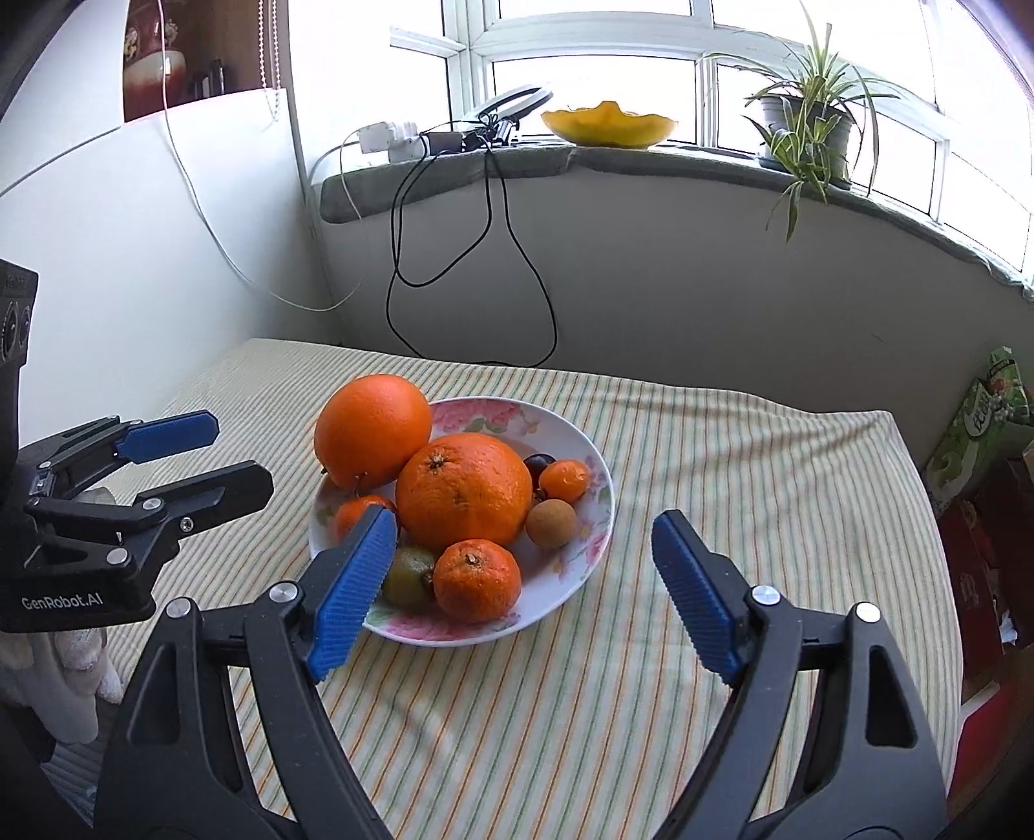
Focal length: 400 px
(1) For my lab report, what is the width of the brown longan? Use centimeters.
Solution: ~2.7 centimeters
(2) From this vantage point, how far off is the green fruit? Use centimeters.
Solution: ~16.8 centimeters
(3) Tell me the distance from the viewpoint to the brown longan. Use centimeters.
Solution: ~18.9 centimeters
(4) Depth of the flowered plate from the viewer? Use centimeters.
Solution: ~16.9 centimeters
